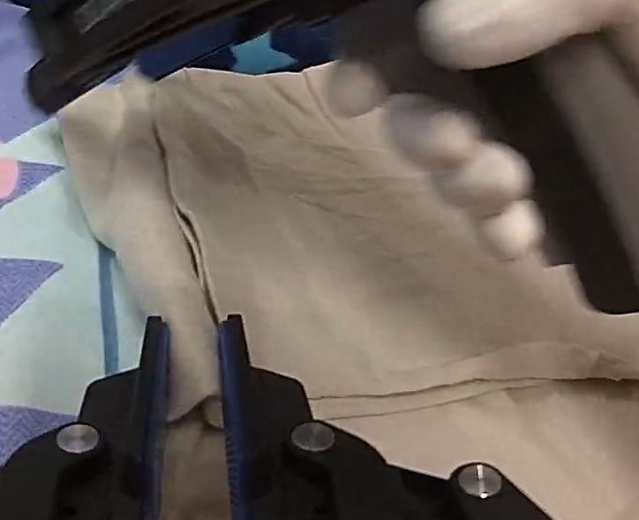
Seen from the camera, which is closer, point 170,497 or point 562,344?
point 170,497

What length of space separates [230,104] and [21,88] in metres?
0.105

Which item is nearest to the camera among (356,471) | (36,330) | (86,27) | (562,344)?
(356,471)

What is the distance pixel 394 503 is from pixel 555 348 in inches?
7.24

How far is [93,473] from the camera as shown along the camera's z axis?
0.076 meters

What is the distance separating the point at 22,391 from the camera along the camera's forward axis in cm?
12.2

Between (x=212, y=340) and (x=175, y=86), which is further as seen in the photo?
(x=175, y=86)

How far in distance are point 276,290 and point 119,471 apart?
0.116m

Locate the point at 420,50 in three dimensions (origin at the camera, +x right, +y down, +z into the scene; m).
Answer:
(0.025, -0.048, 0.120)

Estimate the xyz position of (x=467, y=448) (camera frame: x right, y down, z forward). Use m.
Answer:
(0.057, 0.069, 0.188)

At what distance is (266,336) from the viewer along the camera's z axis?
0.173m

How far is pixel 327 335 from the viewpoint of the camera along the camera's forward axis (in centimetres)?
18.8

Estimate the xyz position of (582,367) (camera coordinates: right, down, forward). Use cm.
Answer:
(12.8, 5.3, 23.6)

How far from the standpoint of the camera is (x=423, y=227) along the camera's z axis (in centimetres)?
25.8

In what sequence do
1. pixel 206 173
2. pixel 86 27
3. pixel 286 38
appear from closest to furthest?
pixel 86 27 < pixel 206 173 < pixel 286 38

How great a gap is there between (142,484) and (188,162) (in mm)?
149

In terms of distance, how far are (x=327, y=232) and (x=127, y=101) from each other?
100 mm

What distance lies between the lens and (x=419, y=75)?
125 millimetres

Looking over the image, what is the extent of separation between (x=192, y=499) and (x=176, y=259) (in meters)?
0.073

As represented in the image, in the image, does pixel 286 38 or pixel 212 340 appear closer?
pixel 212 340

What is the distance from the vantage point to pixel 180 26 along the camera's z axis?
0.340ft

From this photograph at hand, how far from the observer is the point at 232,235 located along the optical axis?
194mm

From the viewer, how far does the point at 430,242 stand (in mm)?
253
